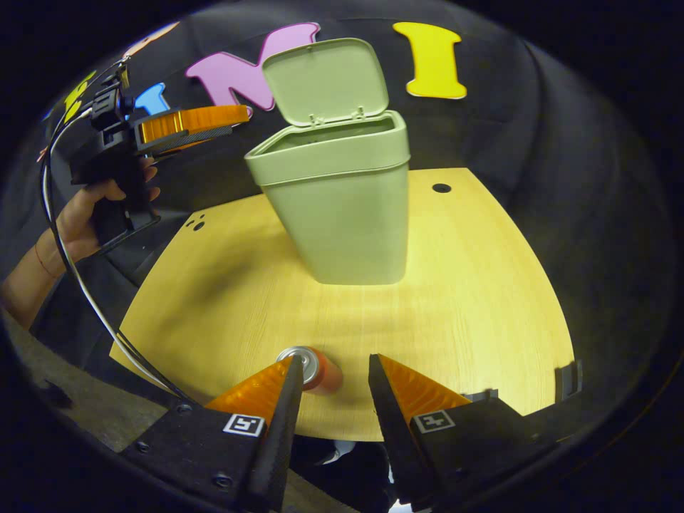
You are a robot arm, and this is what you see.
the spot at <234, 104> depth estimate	16.4 inches.
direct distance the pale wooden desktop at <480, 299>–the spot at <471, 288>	1.1 inches.
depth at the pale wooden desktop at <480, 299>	12.0 inches.
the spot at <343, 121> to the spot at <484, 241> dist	14.0 inches.
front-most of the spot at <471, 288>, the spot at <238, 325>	The spot at <471, 288>.
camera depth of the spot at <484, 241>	15.1 inches.
